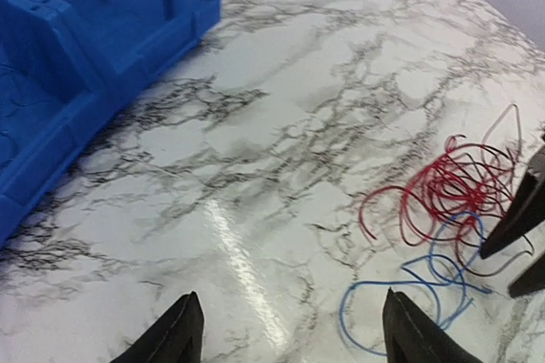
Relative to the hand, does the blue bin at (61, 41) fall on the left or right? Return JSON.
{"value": "left"}
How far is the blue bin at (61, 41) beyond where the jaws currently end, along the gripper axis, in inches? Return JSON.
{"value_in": 5.1}
